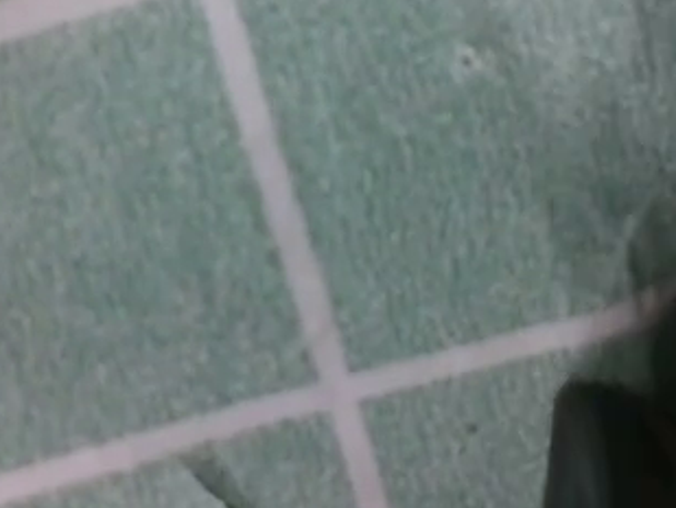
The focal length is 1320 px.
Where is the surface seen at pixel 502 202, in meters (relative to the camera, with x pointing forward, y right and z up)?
(0.119, 0.015, 0.005)

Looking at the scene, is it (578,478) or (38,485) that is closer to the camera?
(578,478)

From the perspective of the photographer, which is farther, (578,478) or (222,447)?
(222,447)

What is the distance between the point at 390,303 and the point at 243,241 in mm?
15

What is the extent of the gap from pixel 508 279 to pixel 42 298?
42mm

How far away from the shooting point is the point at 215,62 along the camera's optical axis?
0.113 meters

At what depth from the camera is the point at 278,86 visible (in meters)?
0.114

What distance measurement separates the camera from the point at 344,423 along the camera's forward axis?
0.404 feet

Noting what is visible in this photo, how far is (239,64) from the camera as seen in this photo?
0.113m

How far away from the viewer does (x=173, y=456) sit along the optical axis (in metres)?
0.122

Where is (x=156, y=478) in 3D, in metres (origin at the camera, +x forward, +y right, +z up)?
(0.123, -0.017, -0.021)

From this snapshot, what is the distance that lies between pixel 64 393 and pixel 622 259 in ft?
0.170

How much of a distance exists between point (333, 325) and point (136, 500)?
0.025 metres

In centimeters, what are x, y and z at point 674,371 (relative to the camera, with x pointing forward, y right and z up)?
(11.7, 2.9, -1.0)

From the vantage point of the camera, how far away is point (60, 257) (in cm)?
11.6

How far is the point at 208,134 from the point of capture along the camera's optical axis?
0.115m

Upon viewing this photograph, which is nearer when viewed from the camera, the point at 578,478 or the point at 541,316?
the point at 578,478

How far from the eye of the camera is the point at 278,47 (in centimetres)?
11.3

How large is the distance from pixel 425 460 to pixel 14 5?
5.5cm

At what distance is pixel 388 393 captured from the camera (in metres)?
0.123
